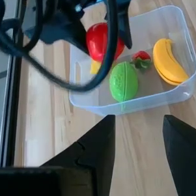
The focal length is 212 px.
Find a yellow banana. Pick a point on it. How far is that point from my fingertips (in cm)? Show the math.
Where the fingertips would meet: pixel (143, 126), depth: about 11.0 cm
Yellow banana: pixel (168, 62), depth: about 33.8 cm
Ahead = object depth - fingertip depth = 33.8 - 11.0 = 22.8 cm
Right of the fingertips: about 6.1 cm
Down from the fingertips: about -6.2 cm
Total distance = sqrt(ahead^2 + right^2 + down^2) = sqrt(22.8^2 + 6.1^2 + (-6.2)^2) = 24.4 cm
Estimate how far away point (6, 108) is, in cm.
45.4
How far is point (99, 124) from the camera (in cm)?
9.3
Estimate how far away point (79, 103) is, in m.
0.40
